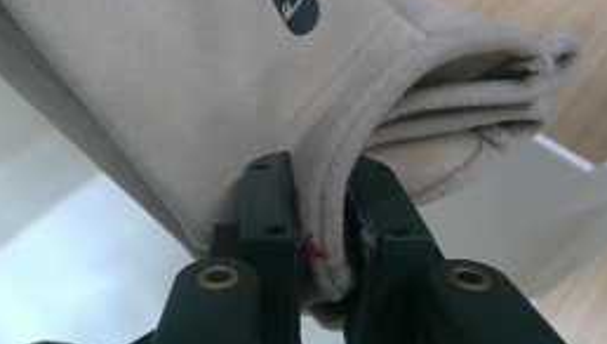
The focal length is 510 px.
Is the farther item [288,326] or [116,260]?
[116,260]

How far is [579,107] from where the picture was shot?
0.363 meters

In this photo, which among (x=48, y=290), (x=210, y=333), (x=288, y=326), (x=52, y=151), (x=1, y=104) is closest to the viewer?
(x=210, y=333)

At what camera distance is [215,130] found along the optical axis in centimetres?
11.8

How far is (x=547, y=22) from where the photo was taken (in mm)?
408

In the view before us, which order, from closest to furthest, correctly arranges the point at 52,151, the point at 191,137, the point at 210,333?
the point at 210,333 → the point at 191,137 → the point at 52,151

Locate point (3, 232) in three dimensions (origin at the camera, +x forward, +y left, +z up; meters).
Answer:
(0.284, 0.175, -0.035)

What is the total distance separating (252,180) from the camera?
9.6 centimetres

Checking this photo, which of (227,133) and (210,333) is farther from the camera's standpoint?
(227,133)

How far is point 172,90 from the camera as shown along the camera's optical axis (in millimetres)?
115

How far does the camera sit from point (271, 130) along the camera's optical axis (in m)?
0.125

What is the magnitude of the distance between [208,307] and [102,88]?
0.061 meters

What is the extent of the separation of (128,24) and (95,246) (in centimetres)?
20.0

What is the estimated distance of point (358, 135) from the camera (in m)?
0.092

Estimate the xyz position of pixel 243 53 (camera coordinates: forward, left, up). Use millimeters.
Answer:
(131, 16, 30)

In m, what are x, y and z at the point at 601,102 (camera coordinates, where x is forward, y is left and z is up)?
(0.365, -0.203, 0.047)

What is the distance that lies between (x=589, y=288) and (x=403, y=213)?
9.94 inches

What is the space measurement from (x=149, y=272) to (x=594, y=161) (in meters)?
0.283

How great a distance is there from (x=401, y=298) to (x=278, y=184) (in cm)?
3.0

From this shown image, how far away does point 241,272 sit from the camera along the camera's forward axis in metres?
0.071

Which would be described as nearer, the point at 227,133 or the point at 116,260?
the point at 227,133

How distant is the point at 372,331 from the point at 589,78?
364 mm

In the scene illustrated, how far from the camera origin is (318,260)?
0.086 metres
